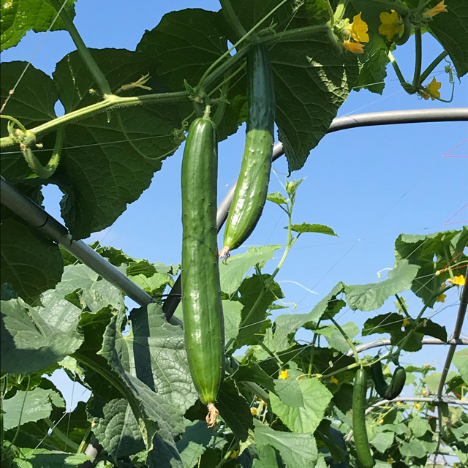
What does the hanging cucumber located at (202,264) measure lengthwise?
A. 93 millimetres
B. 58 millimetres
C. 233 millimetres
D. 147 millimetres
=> C. 233 millimetres
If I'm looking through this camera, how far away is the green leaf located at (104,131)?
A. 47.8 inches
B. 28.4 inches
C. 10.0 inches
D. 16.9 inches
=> B. 28.4 inches
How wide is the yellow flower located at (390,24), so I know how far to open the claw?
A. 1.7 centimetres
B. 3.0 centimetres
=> B. 3.0 centimetres
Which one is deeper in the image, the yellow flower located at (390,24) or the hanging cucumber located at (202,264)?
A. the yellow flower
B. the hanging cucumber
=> A. the yellow flower
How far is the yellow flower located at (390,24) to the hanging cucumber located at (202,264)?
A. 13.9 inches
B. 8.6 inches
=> A. 13.9 inches
